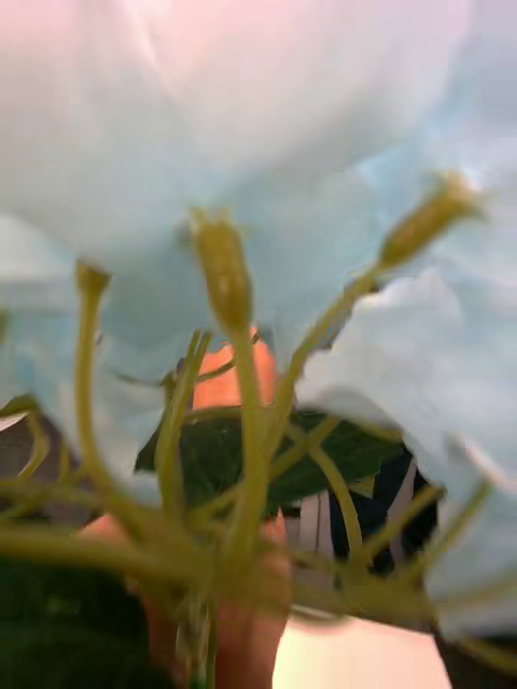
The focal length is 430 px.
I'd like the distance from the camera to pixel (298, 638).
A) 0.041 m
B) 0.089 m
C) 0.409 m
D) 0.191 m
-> C)
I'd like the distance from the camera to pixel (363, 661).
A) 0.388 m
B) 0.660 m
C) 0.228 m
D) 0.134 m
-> A)
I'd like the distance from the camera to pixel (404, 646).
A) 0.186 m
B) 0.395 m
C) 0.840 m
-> B)
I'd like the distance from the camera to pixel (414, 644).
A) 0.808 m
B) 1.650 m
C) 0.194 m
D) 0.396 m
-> D)
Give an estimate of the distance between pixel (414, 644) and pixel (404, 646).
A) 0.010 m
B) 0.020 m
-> A)
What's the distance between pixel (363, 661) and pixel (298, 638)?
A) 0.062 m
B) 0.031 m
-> A)
